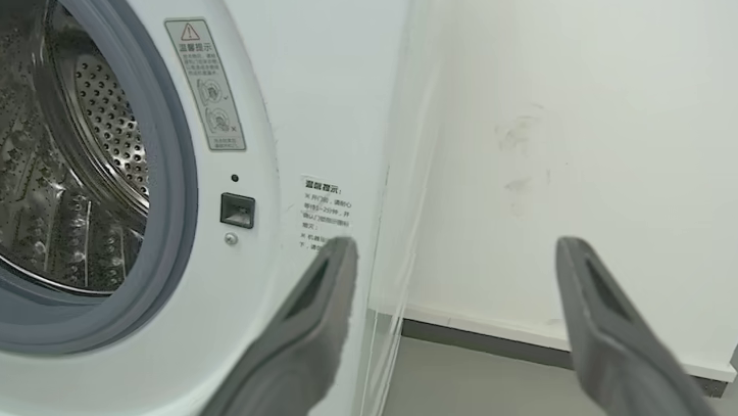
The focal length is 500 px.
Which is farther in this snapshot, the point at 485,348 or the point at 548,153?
the point at 485,348

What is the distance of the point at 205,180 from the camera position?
0.36m

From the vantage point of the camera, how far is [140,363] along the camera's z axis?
0.43 meters

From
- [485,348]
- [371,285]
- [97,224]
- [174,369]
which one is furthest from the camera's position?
[485,348]

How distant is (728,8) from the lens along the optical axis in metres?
0.73

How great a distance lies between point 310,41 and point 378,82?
0.142 ft

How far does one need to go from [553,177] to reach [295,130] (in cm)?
69.5

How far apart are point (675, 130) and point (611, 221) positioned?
195mm

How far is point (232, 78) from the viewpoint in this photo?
1.085 ft

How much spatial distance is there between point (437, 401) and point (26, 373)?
62.9cm

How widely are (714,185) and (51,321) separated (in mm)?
961

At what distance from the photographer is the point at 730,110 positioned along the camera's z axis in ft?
2.56

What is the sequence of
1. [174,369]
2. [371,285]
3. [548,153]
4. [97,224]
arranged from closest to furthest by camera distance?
[371,285] < [174,369] < [97,224] < [548,153]

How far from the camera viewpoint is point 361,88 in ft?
0.97

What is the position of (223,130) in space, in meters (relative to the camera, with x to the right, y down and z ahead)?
(-0.093, -0.050, 0.345)

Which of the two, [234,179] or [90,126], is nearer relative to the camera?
[234,179]

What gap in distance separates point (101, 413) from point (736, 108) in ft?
3.19

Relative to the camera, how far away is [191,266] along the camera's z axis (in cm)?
38.8

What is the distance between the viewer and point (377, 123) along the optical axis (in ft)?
0.99

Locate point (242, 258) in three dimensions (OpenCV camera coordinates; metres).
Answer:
(-0.088, 0.036, 0.373)

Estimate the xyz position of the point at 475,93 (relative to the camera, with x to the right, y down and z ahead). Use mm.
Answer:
(188, -204, 884)

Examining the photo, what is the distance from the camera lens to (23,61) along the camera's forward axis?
29.12 inches

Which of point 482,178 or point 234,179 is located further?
point 482,178
